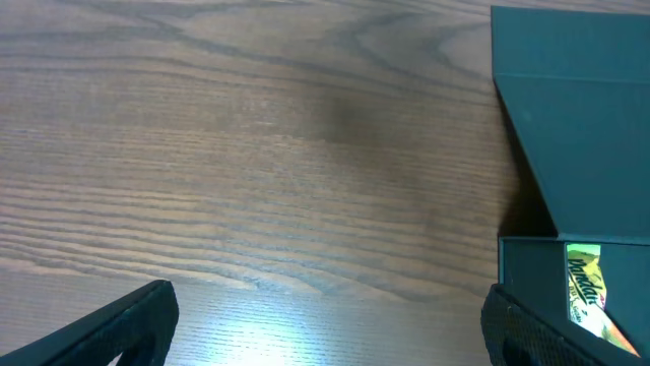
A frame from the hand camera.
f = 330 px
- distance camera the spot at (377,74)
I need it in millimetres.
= 331
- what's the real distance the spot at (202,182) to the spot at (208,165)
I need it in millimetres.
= 17
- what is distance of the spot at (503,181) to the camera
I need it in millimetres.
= 316
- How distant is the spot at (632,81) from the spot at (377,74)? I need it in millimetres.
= 259
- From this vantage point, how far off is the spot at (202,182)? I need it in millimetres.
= 311
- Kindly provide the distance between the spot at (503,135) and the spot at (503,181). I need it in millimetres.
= 46
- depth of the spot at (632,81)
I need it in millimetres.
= 331
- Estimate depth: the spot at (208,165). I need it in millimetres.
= 314
